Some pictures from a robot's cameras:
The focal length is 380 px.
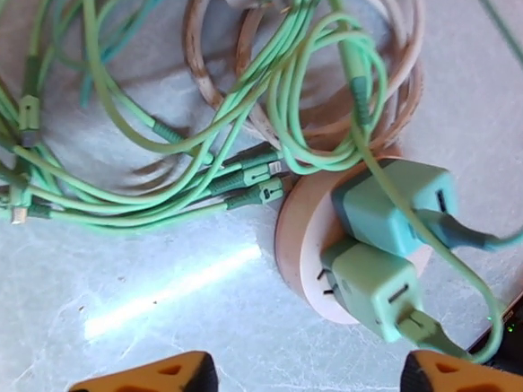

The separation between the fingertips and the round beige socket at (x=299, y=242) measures 10 cm.
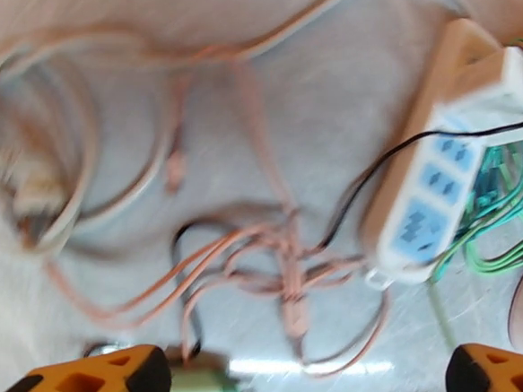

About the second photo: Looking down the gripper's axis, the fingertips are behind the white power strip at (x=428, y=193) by 13 cm.
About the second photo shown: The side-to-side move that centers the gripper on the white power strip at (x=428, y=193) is 8 cm to the right.
